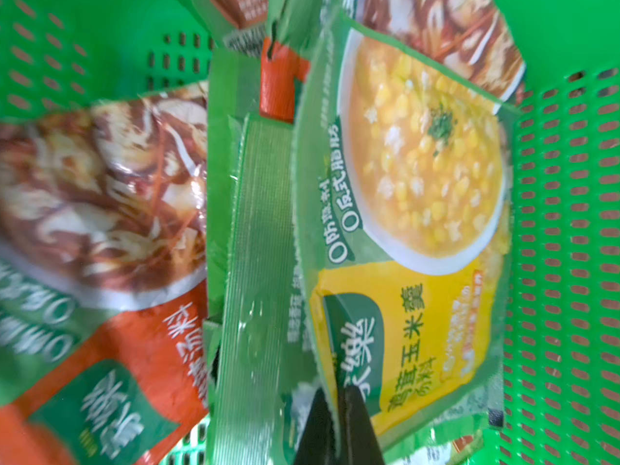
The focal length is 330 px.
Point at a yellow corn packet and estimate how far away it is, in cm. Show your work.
Location: (401, 164)
Endpoints: (397, 438), (405, 48)
Span in pixels = √((405 - 397)² + (438 - 48)²) = 390 px
Real span ≈ 12.8 cm
Distance from the camera = focal length · real span / span in pixels = 330 · 12.8 / 390 = 10.8 cm
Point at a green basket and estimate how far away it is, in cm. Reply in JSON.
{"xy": [29, 25], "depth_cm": 10.7}
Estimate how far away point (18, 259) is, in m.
0.089
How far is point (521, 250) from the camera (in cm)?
17.5
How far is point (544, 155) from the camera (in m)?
0.164
